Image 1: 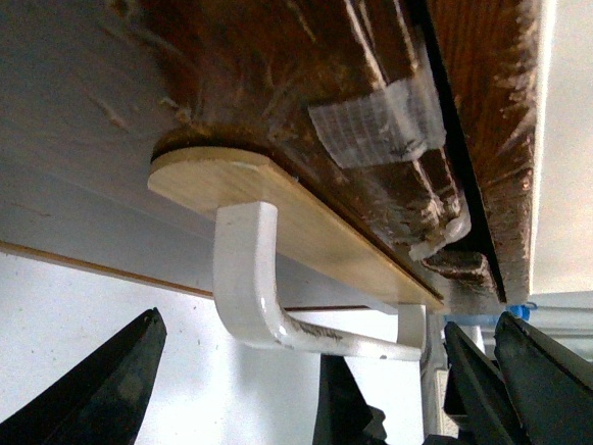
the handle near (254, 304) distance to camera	8 centimeters
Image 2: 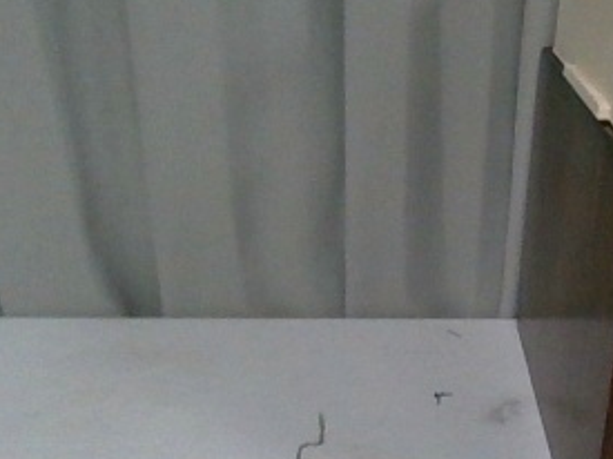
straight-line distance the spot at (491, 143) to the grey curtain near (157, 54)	23 centimeters
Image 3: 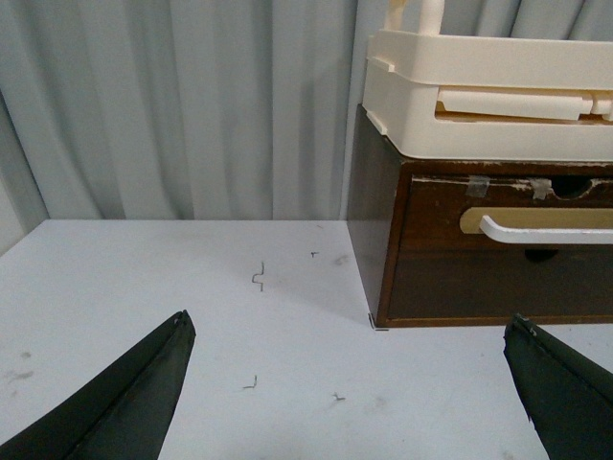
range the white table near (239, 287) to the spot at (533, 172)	38 centimeters
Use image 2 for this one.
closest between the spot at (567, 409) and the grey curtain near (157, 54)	The spot at (567, 409)
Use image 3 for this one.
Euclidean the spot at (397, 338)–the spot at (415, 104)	26 centimeters
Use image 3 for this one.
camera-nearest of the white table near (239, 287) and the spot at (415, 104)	The spot at (415, 104)
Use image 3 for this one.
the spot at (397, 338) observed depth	45 centimeters
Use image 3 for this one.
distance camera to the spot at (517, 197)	37 centimeters
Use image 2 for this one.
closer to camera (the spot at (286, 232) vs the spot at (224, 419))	The spot at (224, 419)
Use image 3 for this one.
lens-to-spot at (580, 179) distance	38 centimeters
